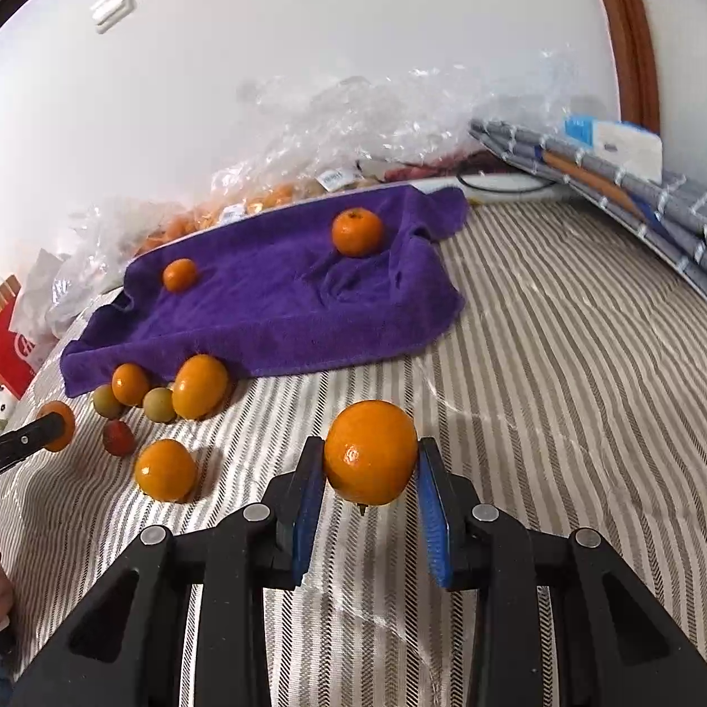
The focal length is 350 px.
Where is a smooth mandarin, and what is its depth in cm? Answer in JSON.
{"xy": [371, 460], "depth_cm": 10.1}
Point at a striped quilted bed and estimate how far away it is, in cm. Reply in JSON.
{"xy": [589, 398], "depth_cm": 14.5}
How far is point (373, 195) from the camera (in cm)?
31.2
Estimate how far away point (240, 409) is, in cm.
19.4
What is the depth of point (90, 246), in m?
0.37
